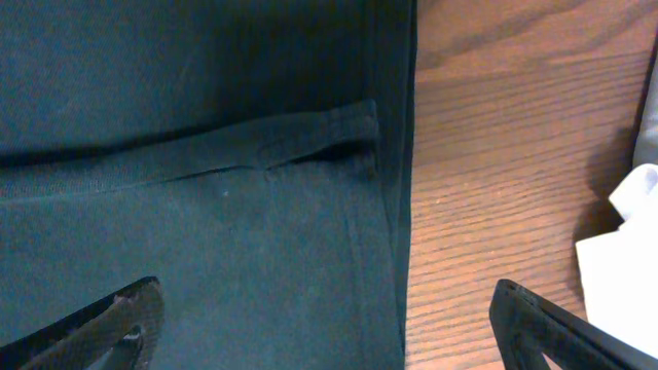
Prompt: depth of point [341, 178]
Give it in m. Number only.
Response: 0.152

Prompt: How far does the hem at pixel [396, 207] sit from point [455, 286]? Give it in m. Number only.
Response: 0.053

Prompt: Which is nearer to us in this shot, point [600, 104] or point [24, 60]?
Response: point [24, 60]

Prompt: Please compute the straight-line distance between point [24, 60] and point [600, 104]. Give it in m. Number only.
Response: 0.254

